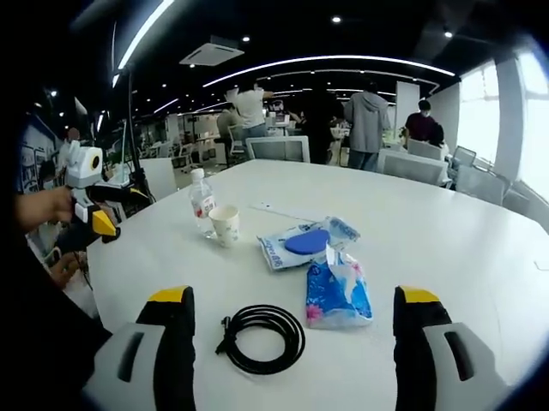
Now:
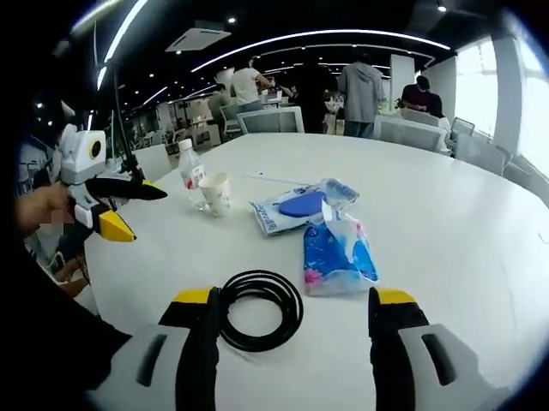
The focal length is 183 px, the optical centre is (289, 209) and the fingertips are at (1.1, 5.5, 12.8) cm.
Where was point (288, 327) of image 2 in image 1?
[291, 355]
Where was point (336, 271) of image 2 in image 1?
[335, 310]
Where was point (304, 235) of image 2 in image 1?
[308, 272]
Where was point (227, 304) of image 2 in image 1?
[235, 332]
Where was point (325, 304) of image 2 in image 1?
[325, 336]
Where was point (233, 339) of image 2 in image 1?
[240, 362]
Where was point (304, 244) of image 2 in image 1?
[308, 281]
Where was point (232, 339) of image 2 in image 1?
[240, 362]
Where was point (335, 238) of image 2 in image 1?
[336, 279]
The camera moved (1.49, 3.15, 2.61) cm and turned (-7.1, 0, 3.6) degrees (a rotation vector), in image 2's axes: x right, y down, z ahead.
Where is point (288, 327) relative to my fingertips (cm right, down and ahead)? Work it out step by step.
In image 1: (291, 355)
Lens distortion: too large to triangulate
Depth ≈ 18.6 cm
Right of the camera ≈ 0.0 cm
Down from the camera ≈ 14.2 cm
From the fingertips = (right, down, depth) − fingertips = (0.0, 14.2, 18.6) − (1.1, 5.5, 12.8) = (-1.1, 8.7, 5.8) cm
Would the fingertips close on that exact spot? no
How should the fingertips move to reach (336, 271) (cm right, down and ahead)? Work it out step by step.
In image 1: (335, 310)
Lens distortion: too large to triangulate
Depth ≈ 21.4 cm
Right of the camera ≈ 6.0 cm
Down from the camera ≈ 7.8 cm
From the fingertips = (right, down, depth) − fingertips = (6.0, 7.8, 21.4) − (1.1, 5.5, 12.8) = (4.9, 2.3, 8.6) cm
Would the fingertips close on that exact spot? no
